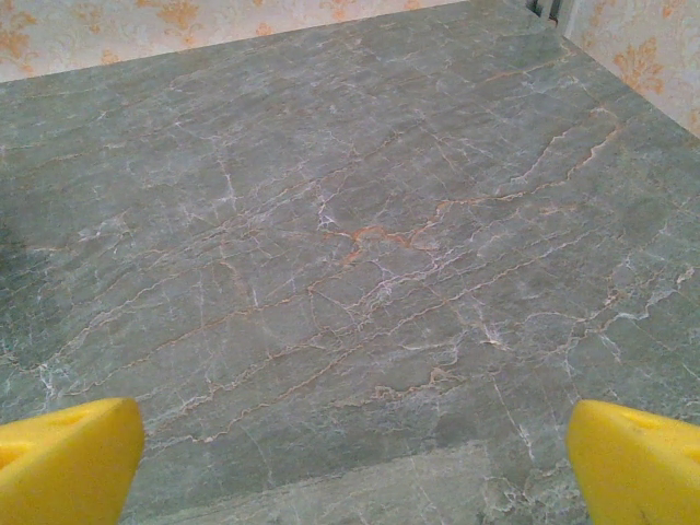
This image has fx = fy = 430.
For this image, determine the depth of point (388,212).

22.8 centimetres

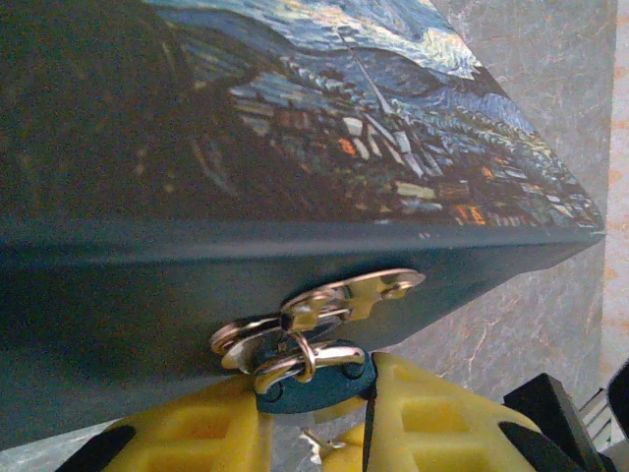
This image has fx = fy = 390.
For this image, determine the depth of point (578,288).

45.6 centimetres

